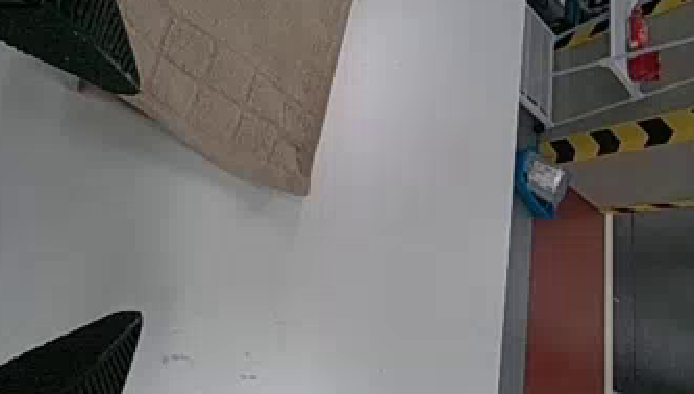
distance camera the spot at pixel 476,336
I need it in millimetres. Roughly 424 mm from the viewpoint.
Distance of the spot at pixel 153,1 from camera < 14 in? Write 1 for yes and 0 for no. 1
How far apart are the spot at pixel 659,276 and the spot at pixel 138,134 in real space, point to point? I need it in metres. Just about 3.955 m.
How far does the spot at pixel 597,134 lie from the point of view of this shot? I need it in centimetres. The depth is 216.8 cm.
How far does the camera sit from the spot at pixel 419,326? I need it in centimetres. About 37.5 cm.
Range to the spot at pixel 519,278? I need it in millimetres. The camera is 2096 mm from the spot at pixel 519,278.
